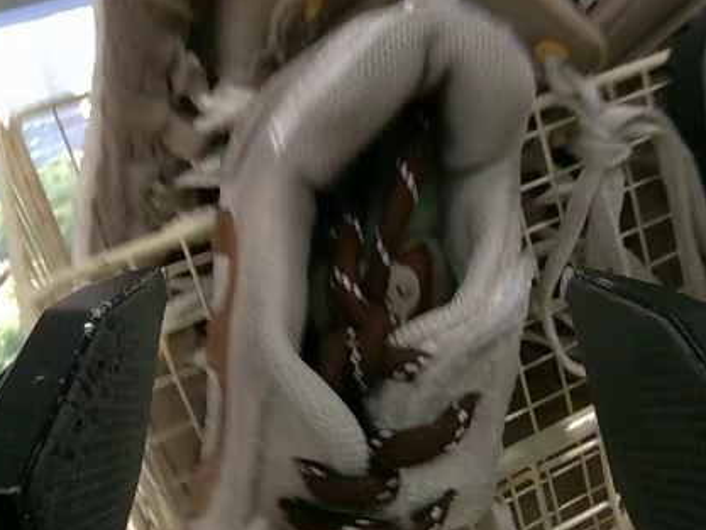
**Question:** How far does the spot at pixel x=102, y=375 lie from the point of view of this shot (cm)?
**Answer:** 7.4cm.

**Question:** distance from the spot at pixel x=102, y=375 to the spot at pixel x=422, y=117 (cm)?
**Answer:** 6.3cm.

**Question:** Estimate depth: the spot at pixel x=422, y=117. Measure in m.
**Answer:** 0.107m.

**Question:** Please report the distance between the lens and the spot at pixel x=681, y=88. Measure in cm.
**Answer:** 18.2cm.

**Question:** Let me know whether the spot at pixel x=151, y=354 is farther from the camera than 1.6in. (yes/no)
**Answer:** Yes.

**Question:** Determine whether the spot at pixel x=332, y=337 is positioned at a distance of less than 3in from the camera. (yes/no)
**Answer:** No.

